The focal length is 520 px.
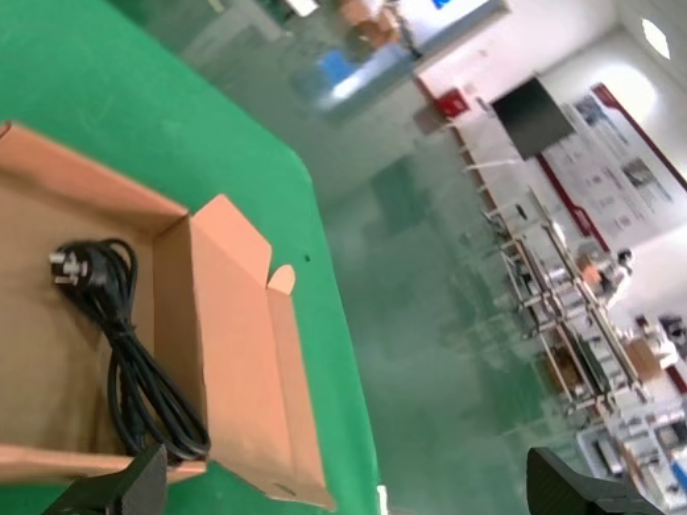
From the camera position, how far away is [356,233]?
2.847 m

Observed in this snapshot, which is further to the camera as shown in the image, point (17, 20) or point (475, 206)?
point (475, 206)

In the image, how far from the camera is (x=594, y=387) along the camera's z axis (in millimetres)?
4158

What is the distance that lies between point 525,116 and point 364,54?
2.003 m

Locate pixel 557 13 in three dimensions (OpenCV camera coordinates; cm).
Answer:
(229.2, -262.2, 551.4)

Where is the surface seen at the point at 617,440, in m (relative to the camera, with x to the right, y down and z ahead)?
(2.103, 1.407, 4.003)

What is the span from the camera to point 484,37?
565.7cm

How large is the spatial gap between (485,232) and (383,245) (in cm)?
254.7

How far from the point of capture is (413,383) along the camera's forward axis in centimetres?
249.8

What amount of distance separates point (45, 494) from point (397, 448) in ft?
6.343

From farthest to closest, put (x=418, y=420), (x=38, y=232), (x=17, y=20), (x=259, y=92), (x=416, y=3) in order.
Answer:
1. (x=416, y=3)
2. (x=259, y=92)
3. (x=418, y=420)
4. (x=17, y=20)
5. (x=38, y=232)

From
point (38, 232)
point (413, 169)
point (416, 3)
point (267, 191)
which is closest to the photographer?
point (38, 232)

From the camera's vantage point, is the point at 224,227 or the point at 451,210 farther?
the point at 451,210

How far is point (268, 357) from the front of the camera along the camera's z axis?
57.6cm

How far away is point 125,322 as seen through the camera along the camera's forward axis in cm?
40.1

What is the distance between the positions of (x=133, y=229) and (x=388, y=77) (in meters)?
5.061

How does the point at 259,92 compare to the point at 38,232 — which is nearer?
the point at 38,232

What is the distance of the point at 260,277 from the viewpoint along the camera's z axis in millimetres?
627

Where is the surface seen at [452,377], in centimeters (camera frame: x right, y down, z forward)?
(61.3, 67.4, 292.8)

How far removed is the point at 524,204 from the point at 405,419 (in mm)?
3757

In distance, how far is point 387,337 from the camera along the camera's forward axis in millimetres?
2525

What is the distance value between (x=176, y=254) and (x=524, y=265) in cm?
503.9

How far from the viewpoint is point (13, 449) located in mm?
274
